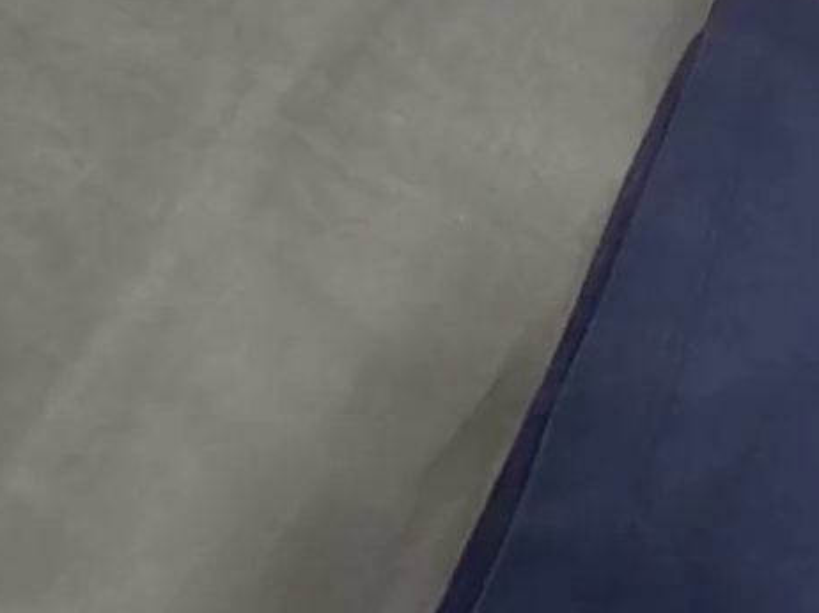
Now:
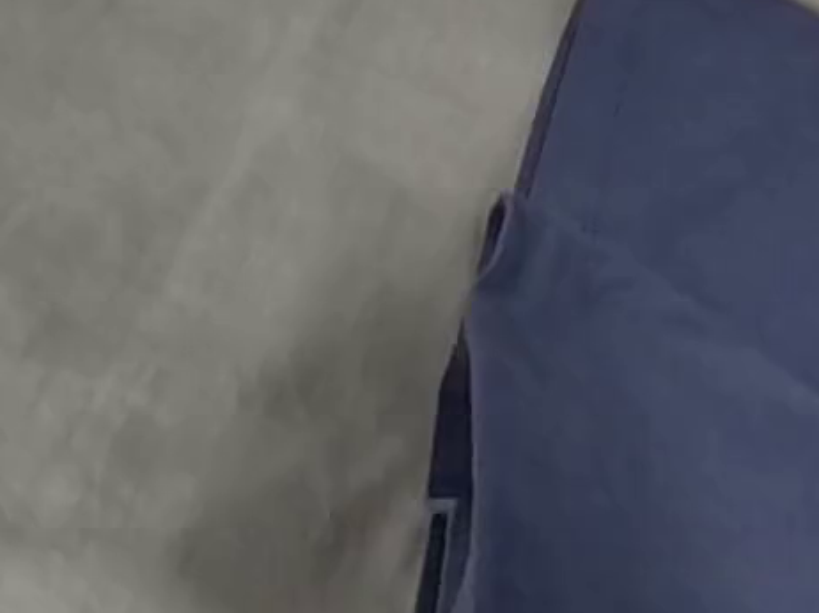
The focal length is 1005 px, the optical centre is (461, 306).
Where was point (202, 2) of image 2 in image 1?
[145, 38]
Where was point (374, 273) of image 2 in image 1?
[316, 470]
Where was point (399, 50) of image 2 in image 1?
[409, 121]
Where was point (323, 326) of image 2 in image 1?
[226, 550]
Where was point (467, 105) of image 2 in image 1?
[495, 209]
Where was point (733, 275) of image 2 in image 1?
out of view
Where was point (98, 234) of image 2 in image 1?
out of view
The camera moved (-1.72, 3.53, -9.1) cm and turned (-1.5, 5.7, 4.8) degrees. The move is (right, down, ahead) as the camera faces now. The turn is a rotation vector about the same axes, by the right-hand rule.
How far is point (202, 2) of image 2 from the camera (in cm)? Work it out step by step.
In image 1: (145, 38)
Lens distortion: too large to triangulate
Estimated depth ≈ 29.6 cm
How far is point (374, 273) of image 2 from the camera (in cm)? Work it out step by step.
In image 1: (316, 470)
Lens distortion: small
With the camera's turn undone = (316, 470) rotated by (1.5, -5.7, -4.8) degrees = (227, 462)
Disparity in y = 462 − 273 = 189 px
Pixels from centre = 462 − 306 = 156 px
Depth = (focal length × move down − pixels from centre × move ahead) ÷ disparity = (1005 × 3.53 − 156 × (-9.1)) ÷ 189 = (3547.65 − (-1419.6)) ÷ 189 = 4967.25 ÷ 189 = 26.3 cm
